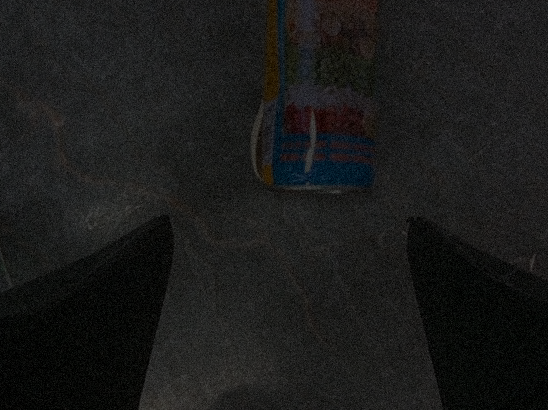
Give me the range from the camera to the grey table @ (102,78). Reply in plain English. Relative to the camera, the grey table @ (102,78) sits at a depth of 30.1 centimeters.
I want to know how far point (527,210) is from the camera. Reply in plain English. The distance between the lens and point (527,210) is 28.2 centimeters.
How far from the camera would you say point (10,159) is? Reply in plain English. Seen from the camera, point (10,159) lies at a depth of 30.5 centimeters.
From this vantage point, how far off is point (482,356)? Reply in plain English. The camera is separated from point (482,356) by 9.3 centimeters.
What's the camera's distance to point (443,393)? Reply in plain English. The distance between the lens and point (443,393) is 11.8 centimeters.
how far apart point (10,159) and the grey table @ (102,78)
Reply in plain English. Between point (10,159) and the grey table @ (102,78), the distance is 8.3 centimeters.
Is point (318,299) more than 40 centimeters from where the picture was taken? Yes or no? No
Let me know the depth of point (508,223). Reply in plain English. From the viewpoint of this photo, point (508,223) is 28.2 centimeters away.
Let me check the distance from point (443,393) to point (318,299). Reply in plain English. The real-world distance between point (443,393) and point (318,299) is approximately 17.3 centimeters.
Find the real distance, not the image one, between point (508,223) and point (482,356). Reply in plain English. Between point (508,223) and point (482,356), the distance is 21.9 centimeters.
